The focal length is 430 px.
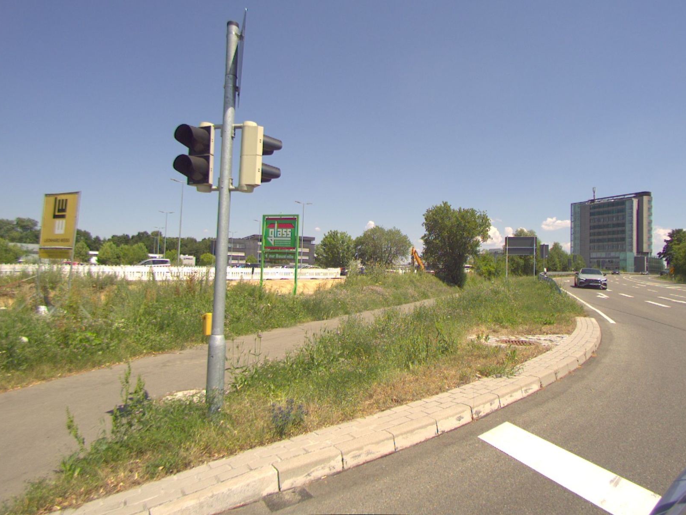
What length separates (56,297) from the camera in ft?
35.4

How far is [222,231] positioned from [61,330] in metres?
4.82

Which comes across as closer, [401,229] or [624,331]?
[624,331]

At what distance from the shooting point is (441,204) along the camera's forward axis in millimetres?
40393

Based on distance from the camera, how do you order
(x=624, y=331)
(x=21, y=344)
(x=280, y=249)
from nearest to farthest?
(x=21, y=344)
(x=624, y=331)
(x=280, y=249)

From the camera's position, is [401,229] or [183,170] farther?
[401,229]

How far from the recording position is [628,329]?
362 inches

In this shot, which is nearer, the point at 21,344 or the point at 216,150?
the point at 216,150

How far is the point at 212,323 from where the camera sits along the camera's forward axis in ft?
33.6

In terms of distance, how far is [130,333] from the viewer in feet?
28.3

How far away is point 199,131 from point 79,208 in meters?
7.33

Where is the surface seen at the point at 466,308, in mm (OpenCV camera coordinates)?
(3198, 1280, 10905)

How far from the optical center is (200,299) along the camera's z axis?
11.1 m

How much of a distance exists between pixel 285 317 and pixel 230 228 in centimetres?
915

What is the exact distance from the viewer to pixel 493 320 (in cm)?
968

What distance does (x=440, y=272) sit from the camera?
40668 mm

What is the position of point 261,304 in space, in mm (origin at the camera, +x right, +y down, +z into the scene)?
(-2356, 1310, 12581)

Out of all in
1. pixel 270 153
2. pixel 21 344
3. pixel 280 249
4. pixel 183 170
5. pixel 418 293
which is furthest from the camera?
pixel 418 293

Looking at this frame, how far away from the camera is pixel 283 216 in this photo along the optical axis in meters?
17.5

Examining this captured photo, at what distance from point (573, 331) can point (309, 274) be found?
36989 millimetres

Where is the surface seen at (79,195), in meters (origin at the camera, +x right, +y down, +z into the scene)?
(-5.83, -1.33, 9.69)

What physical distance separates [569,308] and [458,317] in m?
4.34

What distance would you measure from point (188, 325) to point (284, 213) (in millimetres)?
8608
